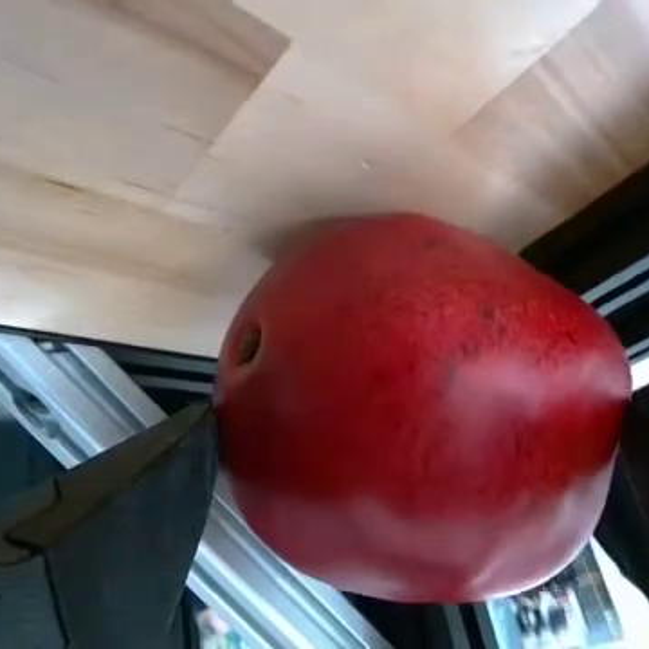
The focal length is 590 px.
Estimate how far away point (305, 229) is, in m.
0.122
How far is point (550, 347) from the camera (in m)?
0.098
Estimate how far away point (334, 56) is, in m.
0.087
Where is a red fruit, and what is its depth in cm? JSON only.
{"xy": [420, 401], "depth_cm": 9.4}
